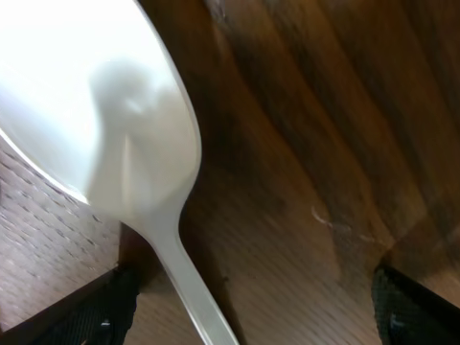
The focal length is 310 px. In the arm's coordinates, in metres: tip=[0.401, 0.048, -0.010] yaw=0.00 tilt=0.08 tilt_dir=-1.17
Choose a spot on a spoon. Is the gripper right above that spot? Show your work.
Spoon: pixel (61, 65)
Going straight down, the gripper lands at: (247, 280)
Offset right in the image ~ -0.035 m
Offset up in the image ~ 0.065 m
Image right, in the arm's axes = (cos(yaw), sin(yaw)) = (cos(0.00), sin(0.00)) = (1.000, 0.000)
Image up, in the arm's axes = (-sin(yaw), cos(yaw)) = (0.000, 1.000)
Move = offset right * image right + offset up * image up = -0.035 * (1.000, 0.000) + 0.065 * (0.000, 1.000) = (-0.035, 0.065) m
Target = tip + move = (0.401, 0.048) + (-0.035, 0.065) = (0.366, 0.113) m
Distance to move = sqrt((-0.035)**2 + 0.065**2) = 0.074 m
Lined up (within 0.02 m)? 0.074 >= 0.02, so no
